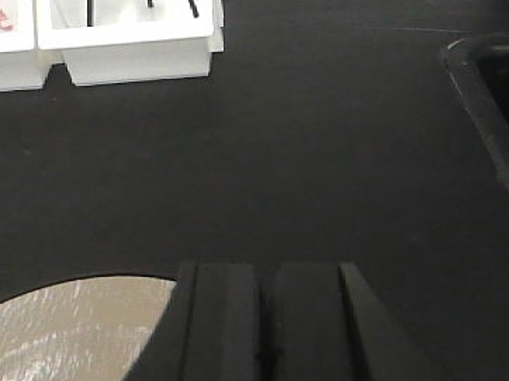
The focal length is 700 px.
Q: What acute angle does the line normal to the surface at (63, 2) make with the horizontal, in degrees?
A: 5
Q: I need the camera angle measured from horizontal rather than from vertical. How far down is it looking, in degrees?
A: 40
